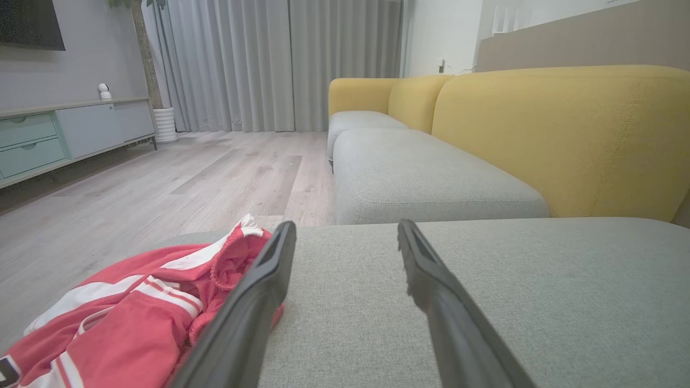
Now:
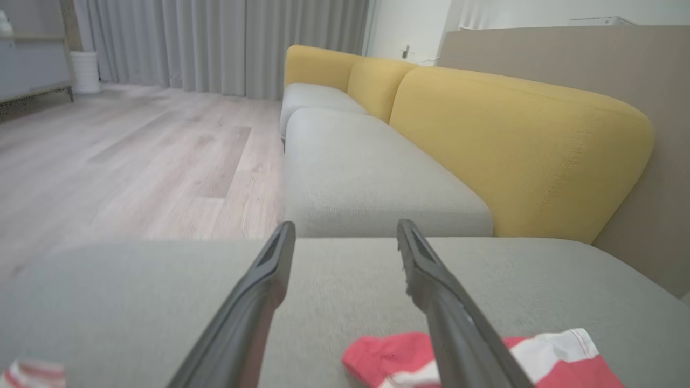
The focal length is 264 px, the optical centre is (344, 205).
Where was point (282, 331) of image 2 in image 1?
[339, 279]
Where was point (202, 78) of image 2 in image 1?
[258, 120]
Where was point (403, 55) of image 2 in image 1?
[439, 70]
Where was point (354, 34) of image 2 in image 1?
[391, 62]
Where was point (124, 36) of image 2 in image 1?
[194, 92]
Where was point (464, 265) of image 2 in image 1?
[512, 235]
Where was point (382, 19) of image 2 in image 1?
[416, 42]
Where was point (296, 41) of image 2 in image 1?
[337, 76]
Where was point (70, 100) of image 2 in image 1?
[154, 148]
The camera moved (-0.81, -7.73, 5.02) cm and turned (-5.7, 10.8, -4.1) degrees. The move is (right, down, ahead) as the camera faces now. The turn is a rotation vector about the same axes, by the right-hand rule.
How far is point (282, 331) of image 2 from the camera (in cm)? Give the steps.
Match in image 1: (339, 279)
Lens distortion: small
With the camera's turn undone = (339, 279) rotated by (5.7, -10.8, 4.1) degrees = (285, 250)
Parallax in y = 250 − 331 = -81 px
Pixels from centre = 250 − 205 = 45 px
Depth = (focal length × move down − pixels from centre × move ahead) / parallax = (264 × (-7.73) − 45 × 5.02) / (-81) = (-2040.72 − 225.9) / (-81) = -2266.62 / (-81) = 28.0 cm
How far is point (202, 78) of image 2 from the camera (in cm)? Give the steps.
Match in image 1: (258, 120)
Lens distortion: small
With the camera's turn undone = (258, 120) rotated by (5.7, -10.8, 4.1) degrees = (202, 72)
Parallax in y = 72 − 78 = -6 px, too small to triangulate
Depth ≈ 313.3 cm
